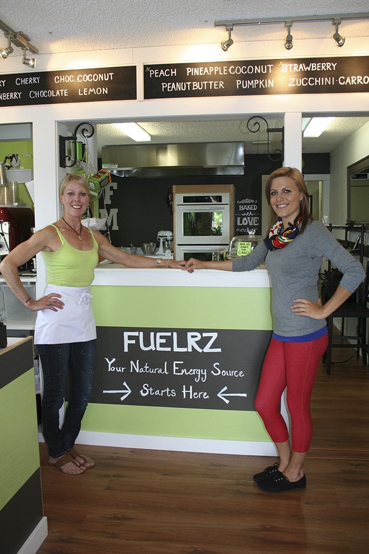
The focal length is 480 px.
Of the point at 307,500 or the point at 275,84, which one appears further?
the point at 275,84

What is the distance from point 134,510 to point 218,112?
2296 mm

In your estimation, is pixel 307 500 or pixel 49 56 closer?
pixel 307 500

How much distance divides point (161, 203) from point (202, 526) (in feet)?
20.4

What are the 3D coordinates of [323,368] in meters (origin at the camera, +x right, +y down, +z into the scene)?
(1.43, 0.94, 4.92)

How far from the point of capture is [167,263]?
289 centimetres

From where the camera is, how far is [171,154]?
696cm

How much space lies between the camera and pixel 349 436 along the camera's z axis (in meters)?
3.23

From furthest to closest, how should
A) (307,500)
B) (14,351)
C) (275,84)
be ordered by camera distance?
(275,84)
(307,500)
(14,351)

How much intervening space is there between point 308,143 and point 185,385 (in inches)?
210

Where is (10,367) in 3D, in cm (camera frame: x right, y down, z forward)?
(-68, 36, 187)

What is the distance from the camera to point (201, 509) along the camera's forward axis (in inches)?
93.4

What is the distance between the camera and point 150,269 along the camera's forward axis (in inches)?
116

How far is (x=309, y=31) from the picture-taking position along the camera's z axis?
2777mm

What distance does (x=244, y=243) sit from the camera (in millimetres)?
3055

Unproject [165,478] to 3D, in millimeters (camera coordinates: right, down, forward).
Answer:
(-107, 1126, 2666)

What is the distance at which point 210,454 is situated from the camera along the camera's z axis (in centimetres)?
295

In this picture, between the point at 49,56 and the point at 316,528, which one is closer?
the point at 316,528

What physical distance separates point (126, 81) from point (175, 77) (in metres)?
0.32

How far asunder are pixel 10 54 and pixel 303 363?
2657 mm

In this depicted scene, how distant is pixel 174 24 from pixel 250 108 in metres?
0.65

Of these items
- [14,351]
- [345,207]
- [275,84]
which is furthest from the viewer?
[345,207]

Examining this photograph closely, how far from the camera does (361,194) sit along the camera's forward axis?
6055mm
